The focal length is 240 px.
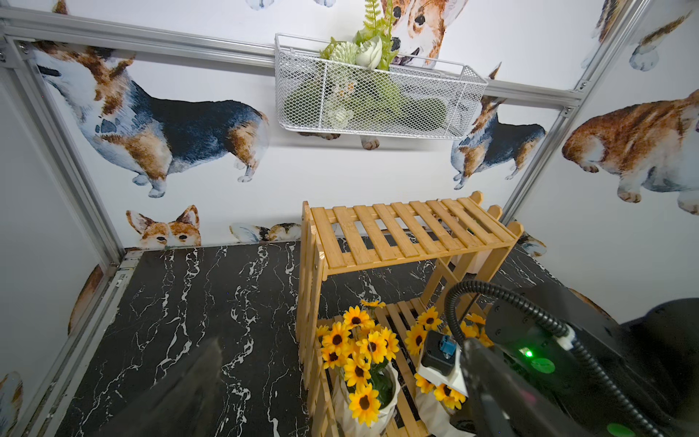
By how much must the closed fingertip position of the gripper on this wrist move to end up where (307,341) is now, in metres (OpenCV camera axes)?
(-0.050, 0.125, 0.261)

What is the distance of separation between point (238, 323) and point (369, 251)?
34.6 cm

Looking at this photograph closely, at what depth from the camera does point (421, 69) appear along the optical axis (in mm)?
549

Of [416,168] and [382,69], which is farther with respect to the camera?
[416,168]

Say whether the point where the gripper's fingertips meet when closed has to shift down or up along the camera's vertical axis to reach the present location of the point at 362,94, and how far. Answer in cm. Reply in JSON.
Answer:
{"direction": "up", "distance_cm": 24.1}

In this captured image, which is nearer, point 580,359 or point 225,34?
point 580,359

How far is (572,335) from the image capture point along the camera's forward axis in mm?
175

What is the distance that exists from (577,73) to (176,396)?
98.6cm

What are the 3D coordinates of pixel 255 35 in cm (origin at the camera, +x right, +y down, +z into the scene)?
(-15.5, -29.7, 43.6)

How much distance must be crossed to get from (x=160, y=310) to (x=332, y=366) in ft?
1.29

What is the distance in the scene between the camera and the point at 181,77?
44.2cm

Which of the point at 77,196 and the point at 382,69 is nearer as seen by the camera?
the point at 382,69

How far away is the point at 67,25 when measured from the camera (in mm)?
352

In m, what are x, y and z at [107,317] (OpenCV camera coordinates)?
(-0.447, 0.185, 0.463)

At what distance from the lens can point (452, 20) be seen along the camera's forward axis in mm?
512

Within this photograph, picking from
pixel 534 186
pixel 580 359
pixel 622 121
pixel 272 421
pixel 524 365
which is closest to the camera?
pixel 580 359

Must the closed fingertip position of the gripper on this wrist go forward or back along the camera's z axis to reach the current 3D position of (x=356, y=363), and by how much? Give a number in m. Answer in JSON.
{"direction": "forward", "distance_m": 0.178}

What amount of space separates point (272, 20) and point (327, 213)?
0.35 m

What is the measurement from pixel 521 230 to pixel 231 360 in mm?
504

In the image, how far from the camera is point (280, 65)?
37.8 cm

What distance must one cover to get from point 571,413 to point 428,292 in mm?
334

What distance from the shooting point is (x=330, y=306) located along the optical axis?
53.7cm

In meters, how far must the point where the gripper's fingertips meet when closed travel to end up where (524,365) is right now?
0.19

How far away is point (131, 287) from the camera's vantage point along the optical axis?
503mm

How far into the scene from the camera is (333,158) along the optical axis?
0.61m

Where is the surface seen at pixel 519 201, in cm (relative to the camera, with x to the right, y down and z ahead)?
(62.7, -3.9, 86.2)

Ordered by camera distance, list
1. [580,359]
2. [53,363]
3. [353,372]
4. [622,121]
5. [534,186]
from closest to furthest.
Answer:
[580,359], [353,372], [53,363], [622,121], [534,186]
